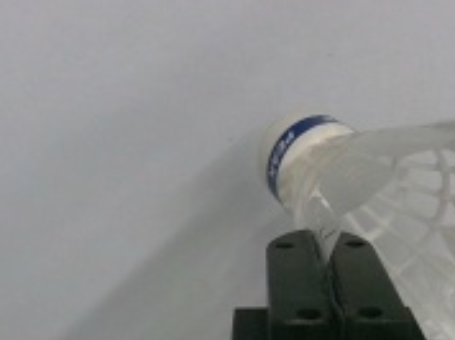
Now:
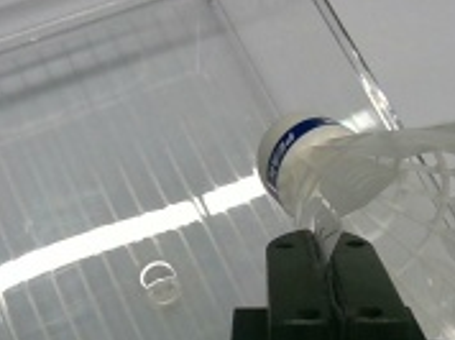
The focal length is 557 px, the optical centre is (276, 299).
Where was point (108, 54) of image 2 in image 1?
out of view
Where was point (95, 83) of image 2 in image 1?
out of view
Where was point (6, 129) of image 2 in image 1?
out of view
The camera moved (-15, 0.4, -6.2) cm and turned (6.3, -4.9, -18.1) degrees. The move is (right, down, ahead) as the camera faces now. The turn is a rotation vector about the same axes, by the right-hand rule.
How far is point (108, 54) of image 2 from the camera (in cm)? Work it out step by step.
Match in image 1: out of view, so can't triangulate
Depth by eye ~ 24.0 cm
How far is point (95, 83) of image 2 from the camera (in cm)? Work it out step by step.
Match in image 1: out of view, so can't triangulate
Depth by eye ~ 23.6 cm
